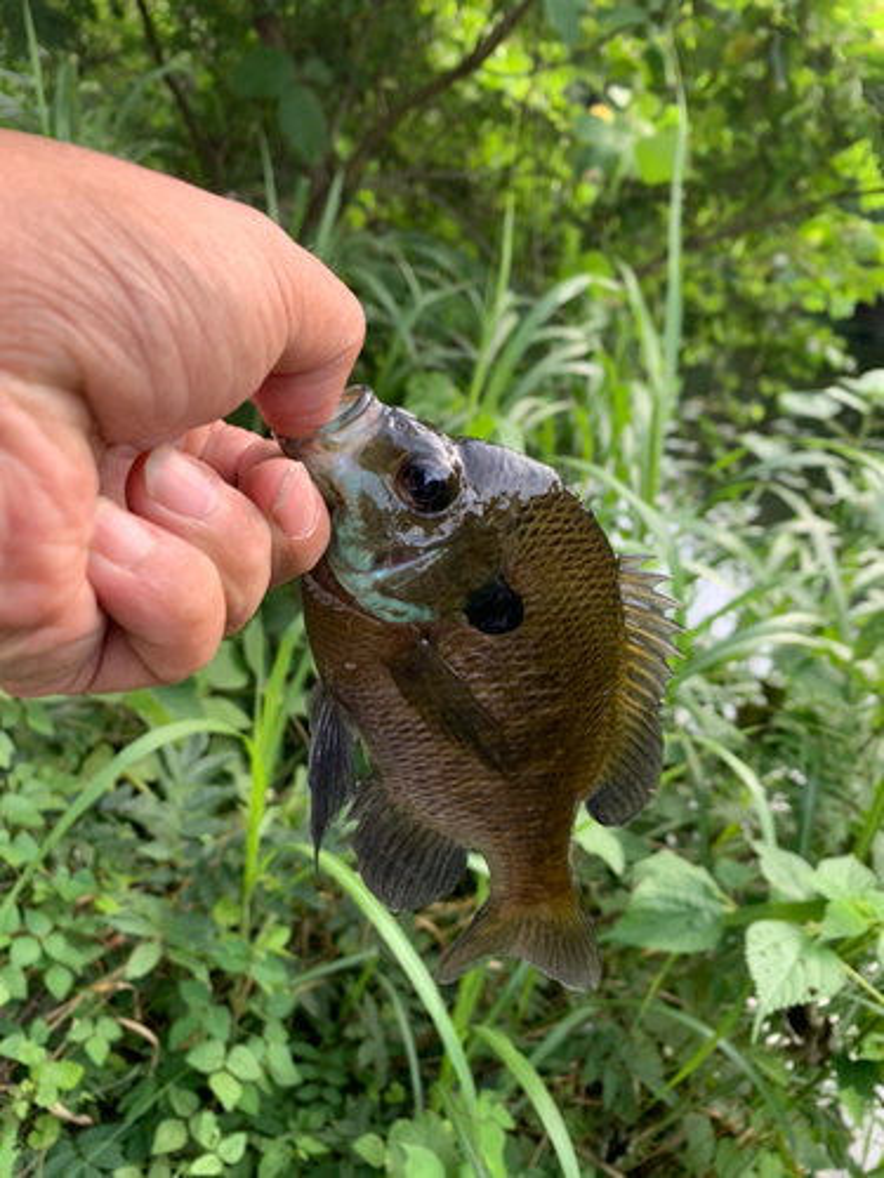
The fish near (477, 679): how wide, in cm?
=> 7.8 centimetres.
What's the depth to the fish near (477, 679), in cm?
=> 23.5 centimetres.
